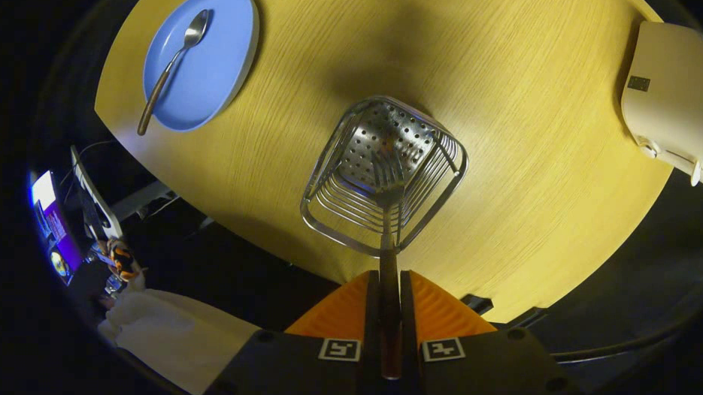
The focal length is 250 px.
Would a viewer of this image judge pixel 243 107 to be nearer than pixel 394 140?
No

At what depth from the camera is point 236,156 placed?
0.916 ft

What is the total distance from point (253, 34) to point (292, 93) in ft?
0.29

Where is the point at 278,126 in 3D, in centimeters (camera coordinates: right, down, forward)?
(-8.1, -8.5, 24.8)

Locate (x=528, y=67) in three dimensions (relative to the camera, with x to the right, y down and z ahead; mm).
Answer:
(166, -143, 159)

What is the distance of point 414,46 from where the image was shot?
179 mm

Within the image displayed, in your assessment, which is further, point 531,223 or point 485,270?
point 485,270

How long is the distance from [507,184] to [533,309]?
326 millimetres

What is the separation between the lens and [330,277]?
354 mm

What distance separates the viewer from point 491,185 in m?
0.23

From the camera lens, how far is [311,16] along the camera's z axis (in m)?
0.18

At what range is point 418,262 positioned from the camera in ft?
1.00

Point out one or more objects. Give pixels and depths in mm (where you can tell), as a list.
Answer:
- table (507,85): 176 mm
- holder (384,173)
- spoon (195,31)
- blue plate (217,72): 224 mm

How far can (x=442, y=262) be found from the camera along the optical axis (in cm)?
29.9

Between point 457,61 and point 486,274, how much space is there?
314mm

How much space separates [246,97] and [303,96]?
72 millimetres

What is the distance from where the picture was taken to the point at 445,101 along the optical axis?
20.0 cm

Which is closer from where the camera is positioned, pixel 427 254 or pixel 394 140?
pixel 394 140
